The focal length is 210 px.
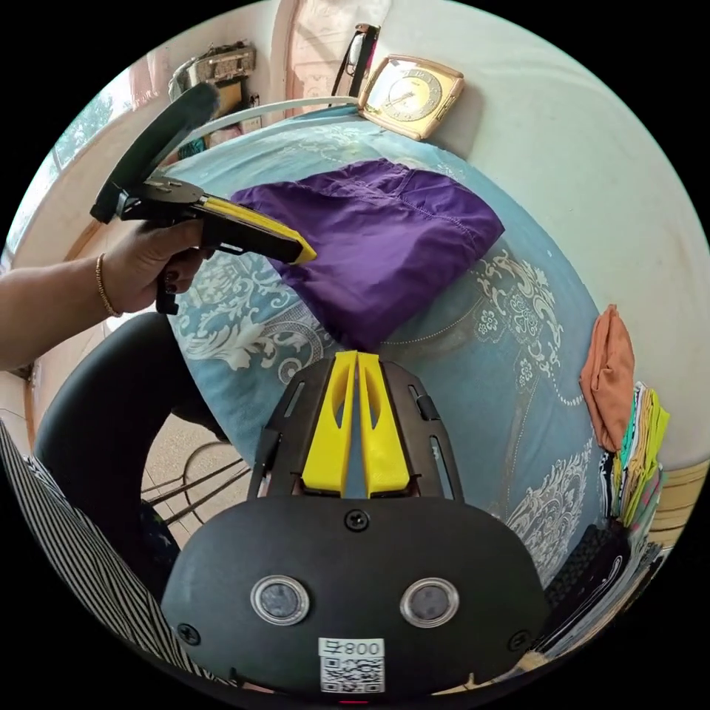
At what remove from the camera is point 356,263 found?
0.311m

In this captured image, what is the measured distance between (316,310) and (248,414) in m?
0.170

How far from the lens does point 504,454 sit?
280 mm

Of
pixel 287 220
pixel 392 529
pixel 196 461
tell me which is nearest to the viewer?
pixel 392 529

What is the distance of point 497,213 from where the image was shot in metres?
0.467

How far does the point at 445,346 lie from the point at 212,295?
1.299 ft

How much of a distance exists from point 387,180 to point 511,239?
0.392 meters

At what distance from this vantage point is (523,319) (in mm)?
373

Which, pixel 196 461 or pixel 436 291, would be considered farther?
pixel 196 461

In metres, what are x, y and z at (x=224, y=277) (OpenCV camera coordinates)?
(-0.226, -0.141, 0.294)

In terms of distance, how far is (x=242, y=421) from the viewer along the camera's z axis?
244 millimetres

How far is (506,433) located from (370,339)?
0.946 ft

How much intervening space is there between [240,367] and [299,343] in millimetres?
90

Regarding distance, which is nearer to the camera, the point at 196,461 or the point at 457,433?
the point at 457,433

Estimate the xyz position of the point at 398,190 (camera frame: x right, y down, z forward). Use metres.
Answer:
(0.097, -0.401, 0.386)

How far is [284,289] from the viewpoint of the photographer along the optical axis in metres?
0.306

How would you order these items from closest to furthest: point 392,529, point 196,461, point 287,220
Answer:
point 392,529
point 287,220
point 196,461

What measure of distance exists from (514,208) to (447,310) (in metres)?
0.662

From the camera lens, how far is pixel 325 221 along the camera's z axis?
0.339m

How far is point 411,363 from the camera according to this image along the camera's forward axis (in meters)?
0.308

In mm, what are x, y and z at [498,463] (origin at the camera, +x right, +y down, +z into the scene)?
(240, 174, 275)

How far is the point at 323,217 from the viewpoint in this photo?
13.42 inches

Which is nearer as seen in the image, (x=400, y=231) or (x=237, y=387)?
(x=237, y=387)
